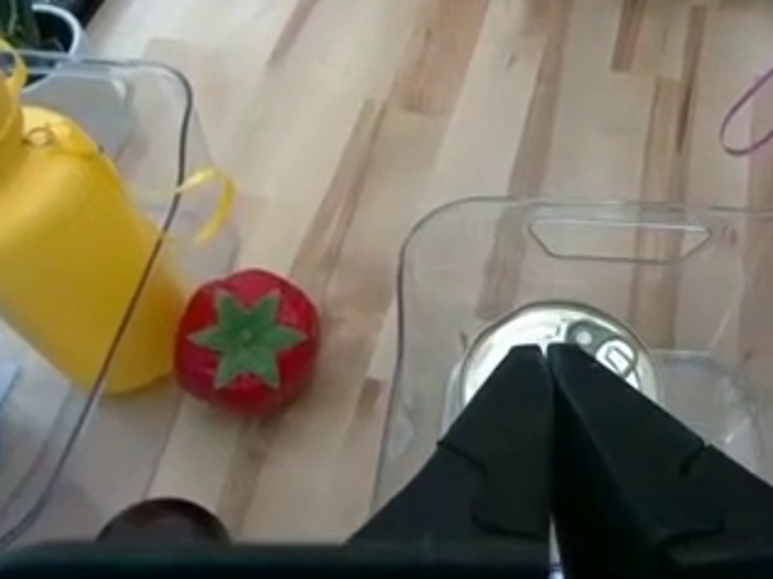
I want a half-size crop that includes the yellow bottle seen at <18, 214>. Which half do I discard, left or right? Right
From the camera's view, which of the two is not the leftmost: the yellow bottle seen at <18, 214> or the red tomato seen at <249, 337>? The red tomato
